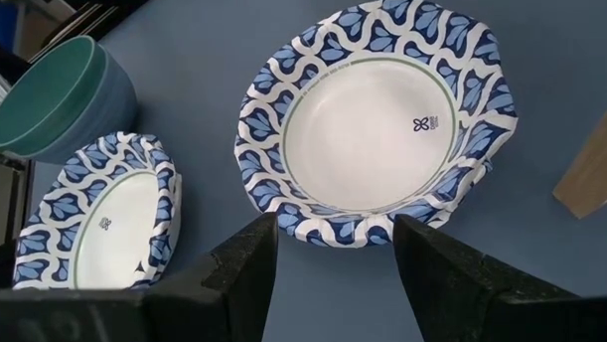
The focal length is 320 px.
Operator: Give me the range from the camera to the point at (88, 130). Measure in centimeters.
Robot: 32.5
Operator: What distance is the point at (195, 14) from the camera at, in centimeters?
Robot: 46.8
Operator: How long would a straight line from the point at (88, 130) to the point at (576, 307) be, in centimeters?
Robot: 38.4
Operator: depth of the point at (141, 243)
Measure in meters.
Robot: 0.306
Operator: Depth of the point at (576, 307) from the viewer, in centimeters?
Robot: 3.9
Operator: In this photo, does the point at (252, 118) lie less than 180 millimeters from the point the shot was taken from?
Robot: no
